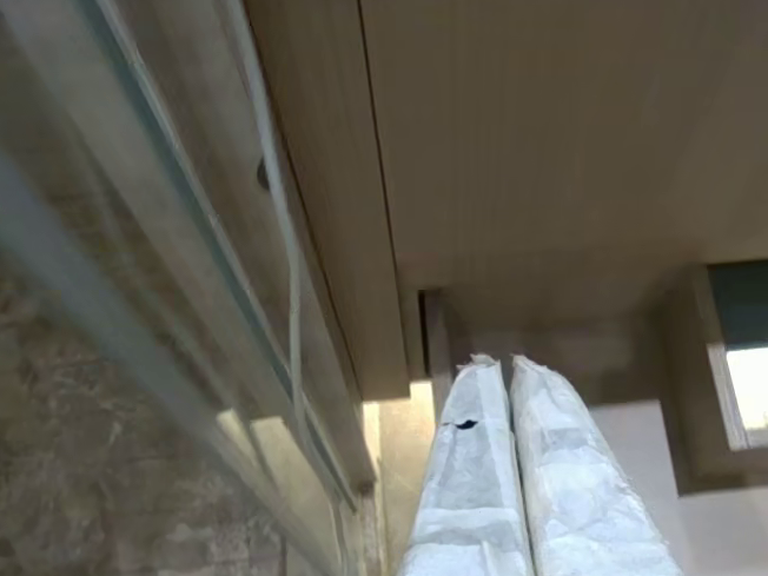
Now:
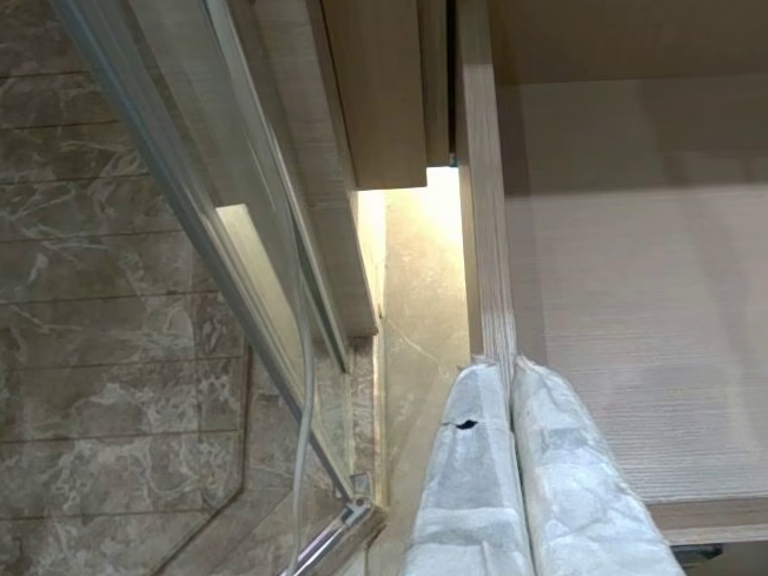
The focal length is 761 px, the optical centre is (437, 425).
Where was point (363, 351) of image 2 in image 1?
[367, 495]
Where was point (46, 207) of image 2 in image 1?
[116, 383]
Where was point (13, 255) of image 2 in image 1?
[95, 423]
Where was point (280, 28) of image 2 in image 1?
[322, 367]
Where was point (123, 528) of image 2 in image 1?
out of view
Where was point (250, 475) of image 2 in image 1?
out of view
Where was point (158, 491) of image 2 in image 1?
out of view
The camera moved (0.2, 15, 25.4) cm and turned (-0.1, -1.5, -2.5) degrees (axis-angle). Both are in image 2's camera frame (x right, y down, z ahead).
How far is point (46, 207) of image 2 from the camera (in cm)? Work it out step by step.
Same point in image 1: (116, 383)
Lens distortion: small
Without the rotation = (116, 383) rotated by (0.1, 1.5, 2.5) degrees = (141, 369)
Disparity in y = 369 - 207 = 162 px
Pixels from centre = 369 - 425 = -56 px
Depth = (focal length * move down - pixels from centre * move ahead) / disparity = (761 * 15 - (-56) * 25.4) / 162 = (11415 - (-1422.4)) / 162 = 12837.4 / 162 = 79.2 cm
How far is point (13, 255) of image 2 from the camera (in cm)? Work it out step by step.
Same point in image 1: (95, 423)
Lens distortion: small
Without the rotation = (95, 423) rotated by (0.1, 1.5, 2.5) degrees = (119, 407)
Disparity in y = 407 - 255 = 152 px
Pixels from centre = 407 - 425 = -18 px
Depth = (focal length * move down - pixels from centre * move ahead) / disparity = (761 * 15 - (-18) * 25.4) / 152 = (11415 - (-457.2)) / 152 = 11872.2 / 152 = 78.1 cm
